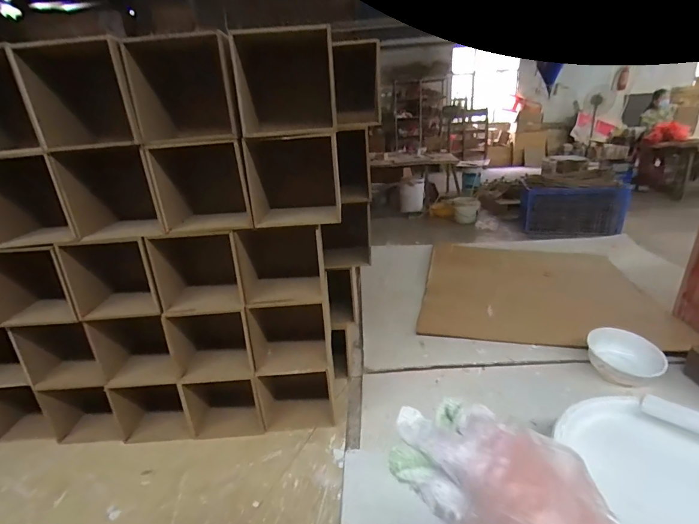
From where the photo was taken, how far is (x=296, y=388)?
65.1 cm

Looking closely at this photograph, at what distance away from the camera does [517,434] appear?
23.2 cm

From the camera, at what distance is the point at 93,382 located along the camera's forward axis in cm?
58.2

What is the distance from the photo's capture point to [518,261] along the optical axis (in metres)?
1.21

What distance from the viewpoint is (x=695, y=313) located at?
77.1 centimetres

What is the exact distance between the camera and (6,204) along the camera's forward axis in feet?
1.63

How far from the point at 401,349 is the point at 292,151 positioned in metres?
0.44

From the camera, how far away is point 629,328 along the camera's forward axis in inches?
31.57

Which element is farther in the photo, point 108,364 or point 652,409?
point 108,364

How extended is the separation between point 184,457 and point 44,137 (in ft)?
1.52

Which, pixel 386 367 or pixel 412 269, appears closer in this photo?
pixel 386 367

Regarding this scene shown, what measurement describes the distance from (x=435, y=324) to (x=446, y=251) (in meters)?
0.50

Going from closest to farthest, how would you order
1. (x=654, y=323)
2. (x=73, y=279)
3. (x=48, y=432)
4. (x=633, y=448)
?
(x=633, y=448)
(x=73, y=279)
(x=48, y=432)
(x=654, y=323)

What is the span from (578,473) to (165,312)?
496 mm

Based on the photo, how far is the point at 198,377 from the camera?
0.57 m

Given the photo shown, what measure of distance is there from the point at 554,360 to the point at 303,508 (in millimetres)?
517

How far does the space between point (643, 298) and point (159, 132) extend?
1069 mm

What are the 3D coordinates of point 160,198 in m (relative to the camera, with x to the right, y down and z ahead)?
(-0.237, -0.080, 0.475)

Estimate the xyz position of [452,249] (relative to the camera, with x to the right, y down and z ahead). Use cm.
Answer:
(35.9, -4.5, 131.5)

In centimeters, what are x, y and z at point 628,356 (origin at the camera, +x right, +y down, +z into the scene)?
(47.3, 16.0, 64.2)

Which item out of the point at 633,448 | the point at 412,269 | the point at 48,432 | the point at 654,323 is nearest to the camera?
the point at 633,448

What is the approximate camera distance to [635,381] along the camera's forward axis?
64.1 centimetres

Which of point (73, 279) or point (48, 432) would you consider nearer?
point (73, 279)
